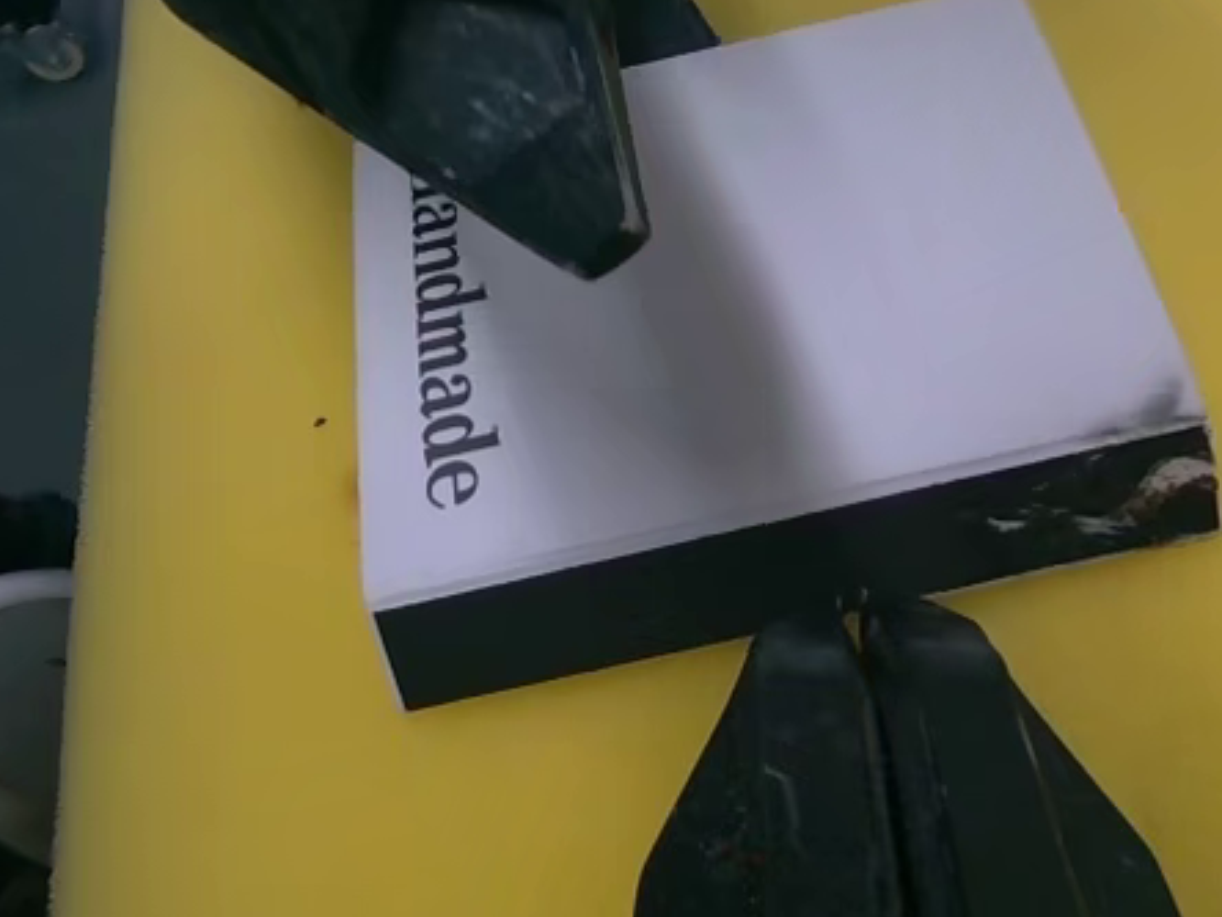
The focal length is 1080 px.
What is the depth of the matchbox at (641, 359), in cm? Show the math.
Real size ≈ 8.4 cm
Edge pixels: (360, 422), (1136, 250)
Apparent size = sqrt((1136 - 360)^2 + (422 - 250)^2) = 795 px
Distance from the camera = focal length * real size / apparent size = 1080 * 8.4 / 795 = 11.4 cm
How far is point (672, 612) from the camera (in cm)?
10.5
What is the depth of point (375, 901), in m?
0.103
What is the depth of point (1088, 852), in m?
0.065
